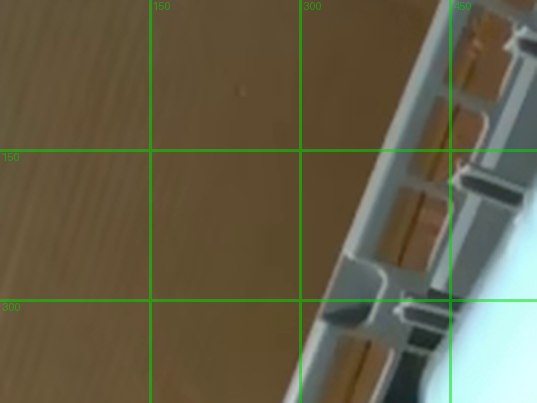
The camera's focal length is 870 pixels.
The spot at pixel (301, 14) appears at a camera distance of fifty-two centimetres.
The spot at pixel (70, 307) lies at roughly fifty-three centimetres from the camera.
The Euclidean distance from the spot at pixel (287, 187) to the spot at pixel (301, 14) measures ten centimetres.
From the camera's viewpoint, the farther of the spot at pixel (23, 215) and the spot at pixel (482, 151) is the spot at pixel (23, 215).
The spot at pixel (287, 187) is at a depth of fifty-four centimetres.
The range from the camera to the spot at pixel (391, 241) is forty centimetres.
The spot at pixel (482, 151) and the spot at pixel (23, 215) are twenty-seven centimetres apart.
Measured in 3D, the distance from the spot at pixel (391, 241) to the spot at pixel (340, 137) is sixteen centimetres.
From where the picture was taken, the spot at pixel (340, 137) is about fifty-four centimetres away.
